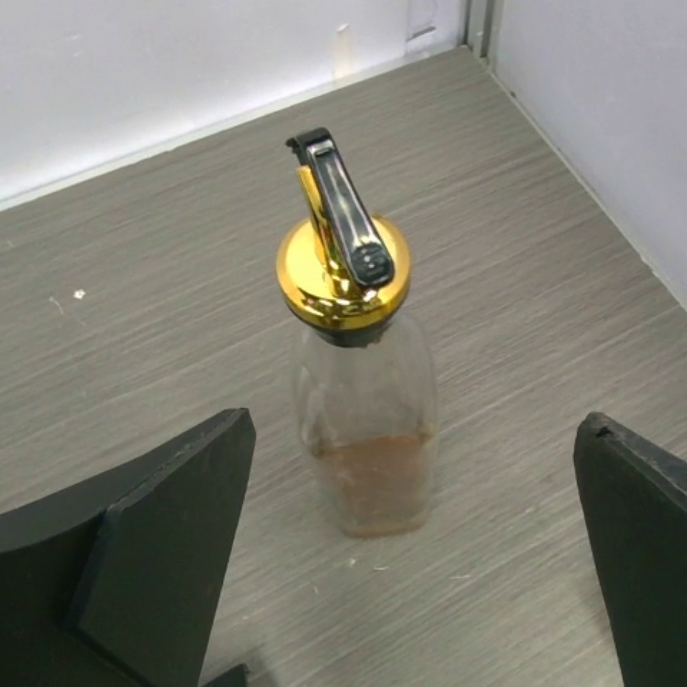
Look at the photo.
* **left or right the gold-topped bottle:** left
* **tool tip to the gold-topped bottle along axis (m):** 0.04
